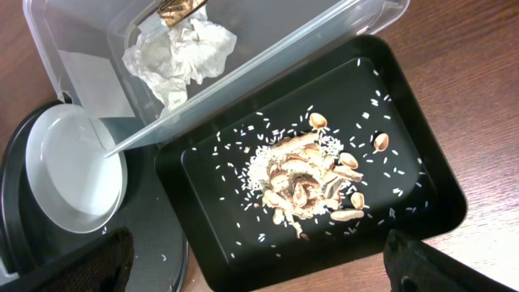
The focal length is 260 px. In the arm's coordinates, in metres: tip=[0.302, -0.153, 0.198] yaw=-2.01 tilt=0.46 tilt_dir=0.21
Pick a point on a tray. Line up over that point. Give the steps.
Tray: at (353, 76)
Going straight down, the gripper lands at: (311, 166)
Error right in the picture: about 0.042 m
Error up in the picture: about 0.095 m
Picture right, in the arm's axes = (cos(yaw), sin(yaw)) = (cos(-2.01), sin(-2.01)) = (-0.425, -0.905)
Picture up, in the arm's axes = (-sin(yaw), cos(yaw)) = (0.905, -0.425)
Move = error right * picture right + error up * picture up = 0.042 * (-0.425, -0.905) + 0.095 * (0.905, -0.425) = (0.068, -0.078) m
Goal = tip + move = (0.302, -0.153) + (0.068, -0.078) = (0.370, -0.231) m
Length of the move = sqrt(0.068^2 + (-0.078)^2) = 0.103 m
Lined up before the move (within 0.02 m)? 0.103 >= 0.02, so no
